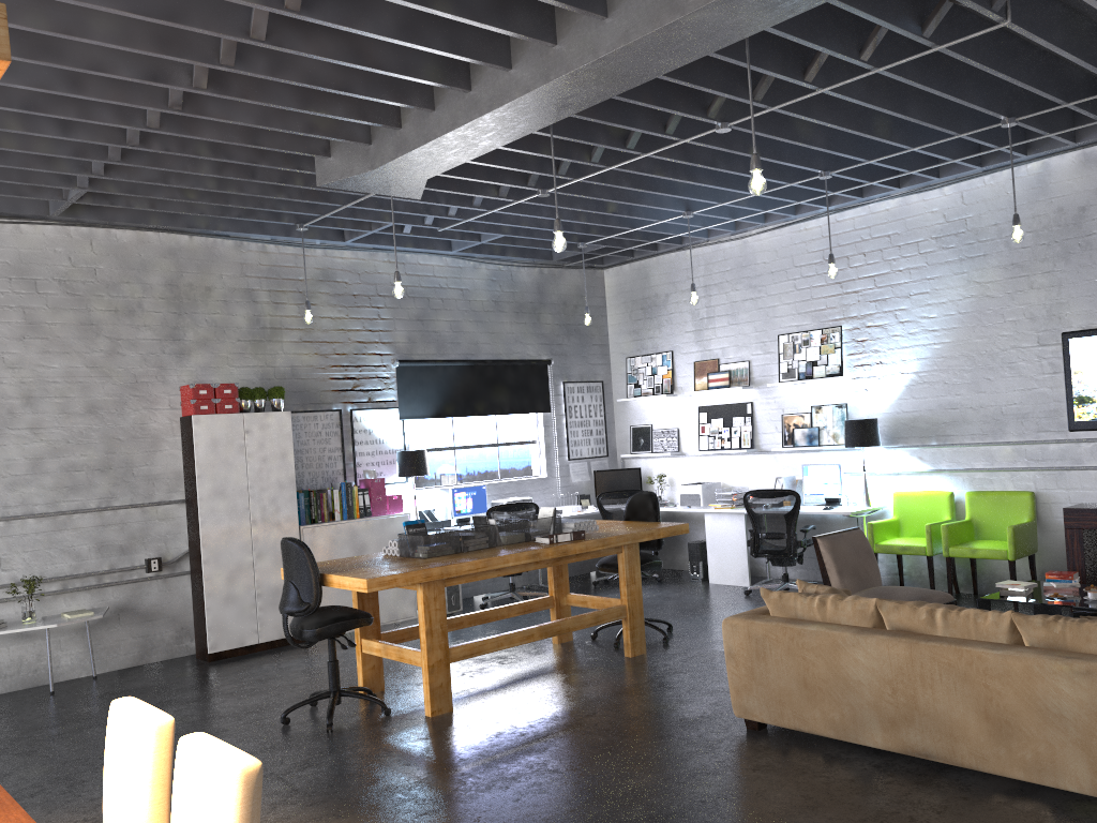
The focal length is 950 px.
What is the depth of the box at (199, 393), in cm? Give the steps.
Opposite edges: (180, 391), (215, 390)
Real size ≈ 29.4 cm
Size in pixels = √((215 − 180)² + (391 − 390)²) = 35 px
Depth = focal length × real size / size in pixels = 950 × 29.4 / 35 = 798.0 cm
